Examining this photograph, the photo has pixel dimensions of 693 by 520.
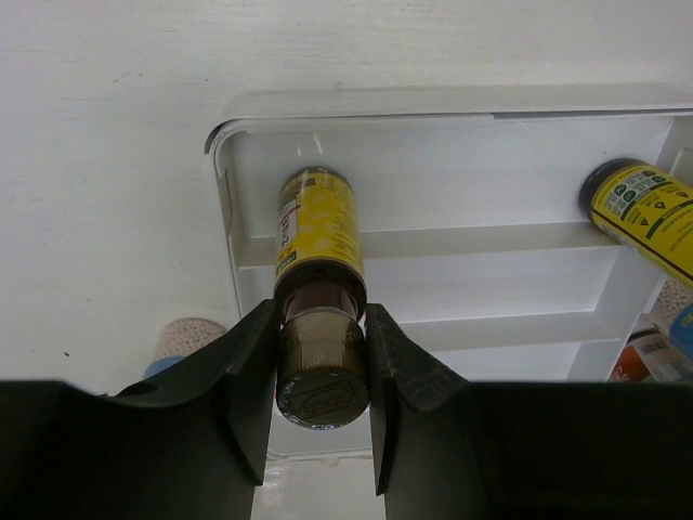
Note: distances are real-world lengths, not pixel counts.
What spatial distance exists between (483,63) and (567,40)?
0.149ft

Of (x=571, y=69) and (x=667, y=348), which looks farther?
(x=667, y=348)

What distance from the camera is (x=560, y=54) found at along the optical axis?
0.228 meters

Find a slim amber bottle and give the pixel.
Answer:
(319, 233)

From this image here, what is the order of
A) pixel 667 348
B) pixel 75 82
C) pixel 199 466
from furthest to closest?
1. pixel 667 348
2. pixel 75 82
3. pixel 199 466

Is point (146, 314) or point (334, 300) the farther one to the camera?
point (146, 314)

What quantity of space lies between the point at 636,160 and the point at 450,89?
0.125 meters

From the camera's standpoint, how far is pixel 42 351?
0.319 meters

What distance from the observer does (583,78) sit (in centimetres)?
23.5

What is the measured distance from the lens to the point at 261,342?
4.32 inches

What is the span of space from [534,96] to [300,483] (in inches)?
15.74

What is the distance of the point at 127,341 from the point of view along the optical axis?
0.319m

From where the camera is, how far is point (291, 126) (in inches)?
7.76

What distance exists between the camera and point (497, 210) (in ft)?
0.889

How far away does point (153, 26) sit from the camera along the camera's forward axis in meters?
0.209

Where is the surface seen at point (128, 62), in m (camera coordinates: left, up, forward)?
(0.108, 0.104, 0.216)

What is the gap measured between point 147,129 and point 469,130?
18.1 cm

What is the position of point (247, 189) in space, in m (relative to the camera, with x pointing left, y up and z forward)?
(0.053, 0.044, 0.249)
